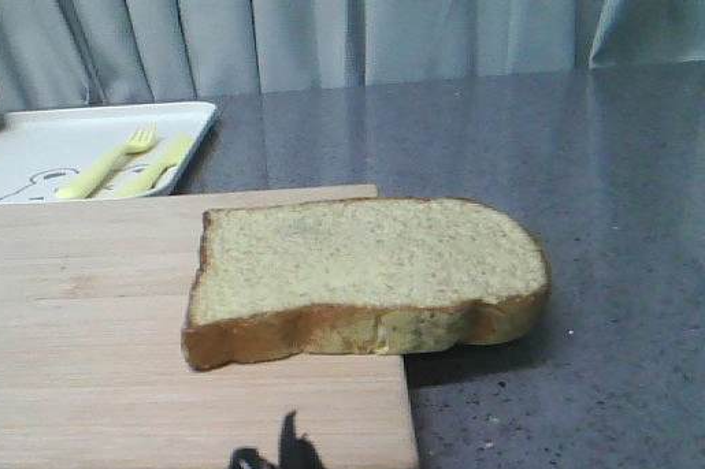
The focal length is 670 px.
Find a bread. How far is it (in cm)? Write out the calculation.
Location: (363, 280)
Endpoints: (190, 291), (545, 263)
Span in the image = √((545 - 190)² + (291 - 263)²) = 356 px
Real span ≈ 14.1 cm
Depth = focal length × real span / span in the image = 670 × 14.1 / 356 = 26.5 cm
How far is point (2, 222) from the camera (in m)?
0.397
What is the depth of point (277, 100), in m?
0.699
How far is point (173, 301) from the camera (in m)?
0.296
